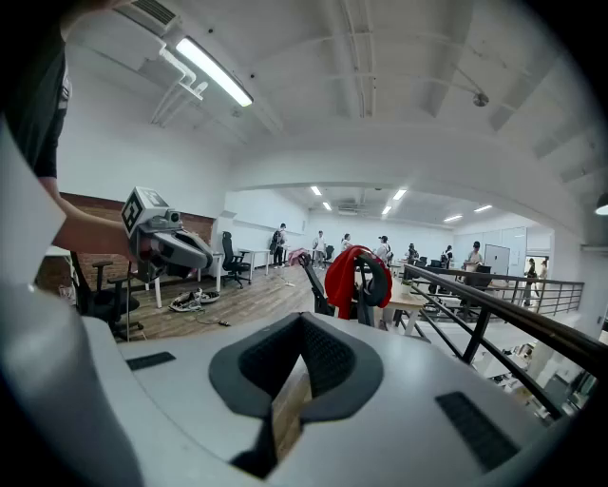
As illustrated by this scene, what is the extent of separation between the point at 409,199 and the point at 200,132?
6.87 metres

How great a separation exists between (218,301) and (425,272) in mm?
3001

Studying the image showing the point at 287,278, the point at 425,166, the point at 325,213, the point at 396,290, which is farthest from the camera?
the point at 325,213

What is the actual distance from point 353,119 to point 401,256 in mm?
5200

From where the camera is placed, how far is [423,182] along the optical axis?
5.693 feet

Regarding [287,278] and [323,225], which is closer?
[287,278]

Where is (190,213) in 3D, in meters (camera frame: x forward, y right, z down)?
(2.402, -2.242, -0.574)

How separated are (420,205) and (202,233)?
7.34 m

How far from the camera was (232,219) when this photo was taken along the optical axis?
3.34 meters

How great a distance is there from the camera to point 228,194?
9.733ft

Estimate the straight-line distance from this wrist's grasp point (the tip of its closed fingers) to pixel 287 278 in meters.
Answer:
4.34

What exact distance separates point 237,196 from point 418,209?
6.44m

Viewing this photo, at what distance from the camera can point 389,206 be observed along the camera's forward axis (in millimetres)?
4886

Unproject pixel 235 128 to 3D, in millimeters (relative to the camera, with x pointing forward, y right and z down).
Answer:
(2373, -1421, -2370)

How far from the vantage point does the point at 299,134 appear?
2378 millimetres

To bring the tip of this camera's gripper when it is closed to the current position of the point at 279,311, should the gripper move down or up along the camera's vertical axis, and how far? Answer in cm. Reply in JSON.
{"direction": "down", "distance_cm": 110.7}

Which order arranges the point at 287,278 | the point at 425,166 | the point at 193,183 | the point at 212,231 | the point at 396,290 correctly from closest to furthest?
the point at 396,290 → the point at 425,166 → the point at 193,183 → the point at 212,231 → the point at 287,278

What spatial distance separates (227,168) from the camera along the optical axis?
9.662ft

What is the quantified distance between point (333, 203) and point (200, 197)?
462.3 cm

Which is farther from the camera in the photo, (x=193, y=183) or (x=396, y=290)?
(x=193, y=183)

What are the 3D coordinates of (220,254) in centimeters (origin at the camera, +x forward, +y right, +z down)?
(263.5, -164.3, 24.1)

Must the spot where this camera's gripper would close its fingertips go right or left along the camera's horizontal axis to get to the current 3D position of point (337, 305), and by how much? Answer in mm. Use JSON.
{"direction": "right", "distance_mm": 137}

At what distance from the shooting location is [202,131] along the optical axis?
2128mm

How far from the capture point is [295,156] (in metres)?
2.41

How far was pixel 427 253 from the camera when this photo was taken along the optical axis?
4837mm

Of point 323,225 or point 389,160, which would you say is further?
point 323,225

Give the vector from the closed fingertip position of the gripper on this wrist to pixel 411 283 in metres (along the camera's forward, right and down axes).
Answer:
(1.193, 1.174, 0.394)
